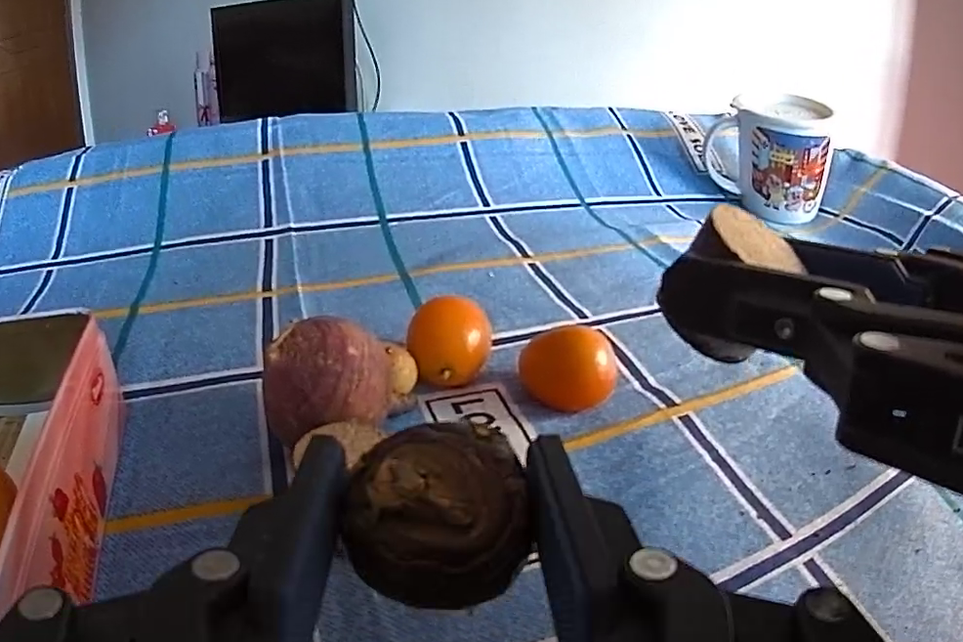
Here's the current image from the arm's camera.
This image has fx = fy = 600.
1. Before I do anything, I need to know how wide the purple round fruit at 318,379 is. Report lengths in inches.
1.7 inches
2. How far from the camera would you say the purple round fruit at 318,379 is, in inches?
7.2 inches
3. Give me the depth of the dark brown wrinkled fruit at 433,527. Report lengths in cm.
9.8 centimetres
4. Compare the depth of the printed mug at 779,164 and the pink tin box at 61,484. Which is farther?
the printed mug
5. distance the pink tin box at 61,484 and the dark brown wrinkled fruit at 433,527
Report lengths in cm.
11.9 centimetres
